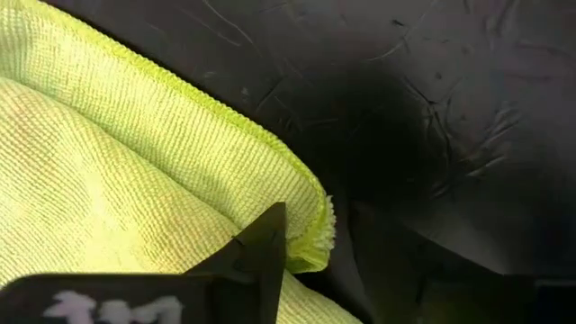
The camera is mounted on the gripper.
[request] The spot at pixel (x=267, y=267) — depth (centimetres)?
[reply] Estimated at 6.6 centimetres.
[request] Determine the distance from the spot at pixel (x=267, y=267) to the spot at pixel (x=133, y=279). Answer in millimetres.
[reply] Around 36 millimetres, point to point.
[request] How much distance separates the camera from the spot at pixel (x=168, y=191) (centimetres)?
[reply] Maybe 11.3 centimetres.
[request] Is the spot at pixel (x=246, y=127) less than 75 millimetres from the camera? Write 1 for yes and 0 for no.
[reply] 0
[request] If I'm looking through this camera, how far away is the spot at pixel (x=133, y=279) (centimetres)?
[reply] 3.4 centimetres, roughly.
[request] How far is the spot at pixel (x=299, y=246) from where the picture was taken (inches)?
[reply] 4.2 inches or so.
